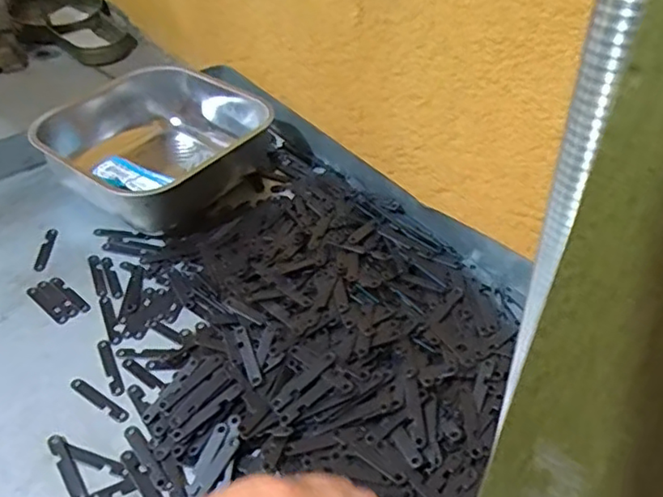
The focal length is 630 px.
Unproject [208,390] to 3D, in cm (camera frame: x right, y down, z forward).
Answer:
(-8.0, 9.1, 40.0)

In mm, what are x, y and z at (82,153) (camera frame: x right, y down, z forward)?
(-239, -91, 594)

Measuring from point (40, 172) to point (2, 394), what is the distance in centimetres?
25.3

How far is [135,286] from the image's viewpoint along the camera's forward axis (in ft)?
1.615

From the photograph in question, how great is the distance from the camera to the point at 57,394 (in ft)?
1.348

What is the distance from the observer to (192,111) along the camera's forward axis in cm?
64.8

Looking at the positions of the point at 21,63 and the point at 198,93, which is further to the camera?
the point at 21,63

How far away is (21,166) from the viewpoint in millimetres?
596

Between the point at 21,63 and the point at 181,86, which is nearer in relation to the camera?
the point at 181,86

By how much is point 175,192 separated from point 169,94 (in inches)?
7.37

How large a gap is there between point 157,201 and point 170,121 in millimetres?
176

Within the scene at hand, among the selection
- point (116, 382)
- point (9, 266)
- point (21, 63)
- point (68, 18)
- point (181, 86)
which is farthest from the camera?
point (68, 18)

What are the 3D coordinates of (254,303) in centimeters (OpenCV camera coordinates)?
(-5.6, 4.0, 44.9)

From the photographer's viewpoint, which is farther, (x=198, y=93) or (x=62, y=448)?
(x=198, y=93)

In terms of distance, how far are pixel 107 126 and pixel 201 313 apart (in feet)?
0.852

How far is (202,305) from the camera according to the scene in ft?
1.530

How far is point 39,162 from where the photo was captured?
1.933 ft

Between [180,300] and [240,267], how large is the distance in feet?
0.171

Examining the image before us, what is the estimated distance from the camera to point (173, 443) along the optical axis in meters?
0.380

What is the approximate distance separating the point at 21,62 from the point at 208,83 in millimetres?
1984

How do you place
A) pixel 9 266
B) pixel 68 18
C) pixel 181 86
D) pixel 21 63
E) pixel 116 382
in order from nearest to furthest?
pixel 116 382, pixel 9 266, pixel 181 86, pixel 21 63, pixel 68 18

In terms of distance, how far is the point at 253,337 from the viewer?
43.2 centimetres

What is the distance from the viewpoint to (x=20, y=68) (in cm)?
224.4
